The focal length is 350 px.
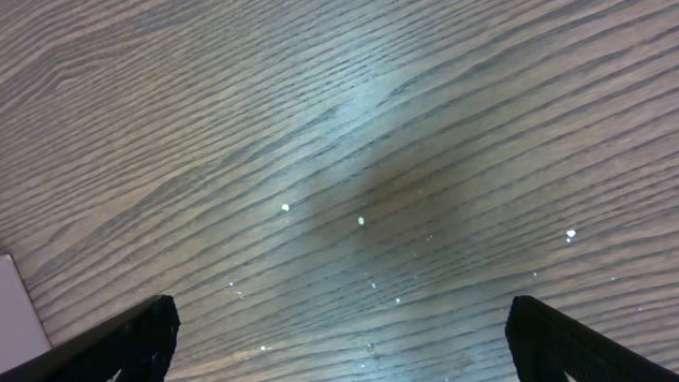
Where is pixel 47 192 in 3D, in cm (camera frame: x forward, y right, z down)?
(22.5, -19.2, 0.1)

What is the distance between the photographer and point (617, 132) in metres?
0.181

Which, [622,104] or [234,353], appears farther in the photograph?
[234,353]

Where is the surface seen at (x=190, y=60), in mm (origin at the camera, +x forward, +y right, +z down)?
(202, -87, -77)

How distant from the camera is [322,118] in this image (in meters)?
0.198

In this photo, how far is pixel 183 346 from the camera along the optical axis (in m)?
0.229

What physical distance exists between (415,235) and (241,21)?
0.157m

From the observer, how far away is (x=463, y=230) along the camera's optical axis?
0.648 feet

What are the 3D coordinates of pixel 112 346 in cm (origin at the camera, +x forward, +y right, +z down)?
(7.2, -4.7, 3.2)

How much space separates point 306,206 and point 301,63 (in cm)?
8.2

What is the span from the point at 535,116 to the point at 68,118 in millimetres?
278

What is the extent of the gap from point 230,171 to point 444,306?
151 millimetres

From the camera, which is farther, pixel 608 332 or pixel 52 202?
pixel 52 202

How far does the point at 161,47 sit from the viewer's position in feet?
0.666

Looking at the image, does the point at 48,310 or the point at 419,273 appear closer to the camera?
the point at 419,273

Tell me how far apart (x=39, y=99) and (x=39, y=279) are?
0.398 feet

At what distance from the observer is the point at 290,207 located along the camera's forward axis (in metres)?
0.208

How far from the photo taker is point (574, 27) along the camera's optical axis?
0.581ft

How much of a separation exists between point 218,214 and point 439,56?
15.7 centimetres

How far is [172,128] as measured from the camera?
20.9cm

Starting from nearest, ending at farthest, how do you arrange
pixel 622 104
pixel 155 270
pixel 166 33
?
pixel 622 104
pixel 166 33
pixel 155 270

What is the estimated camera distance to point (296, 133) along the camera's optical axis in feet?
0.660

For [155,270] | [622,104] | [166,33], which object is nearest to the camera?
[622,104]
